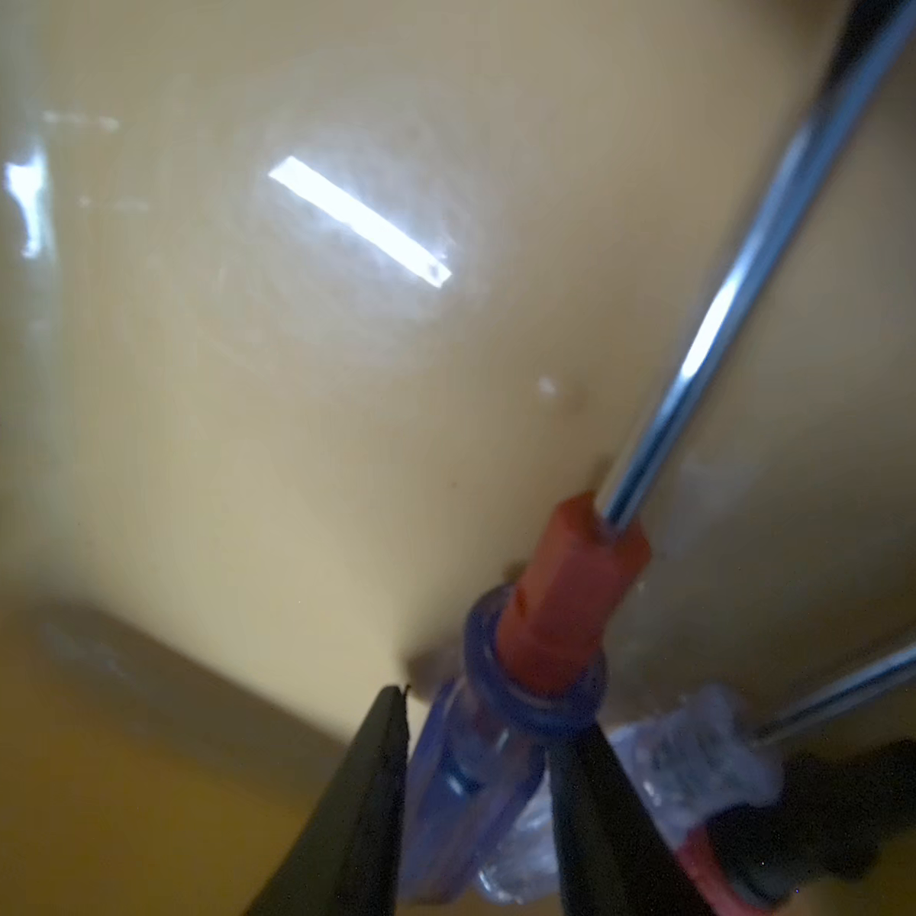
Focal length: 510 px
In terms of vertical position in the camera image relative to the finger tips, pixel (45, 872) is further down.
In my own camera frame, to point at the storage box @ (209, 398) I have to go up.
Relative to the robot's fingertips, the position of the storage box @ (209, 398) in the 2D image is higher.
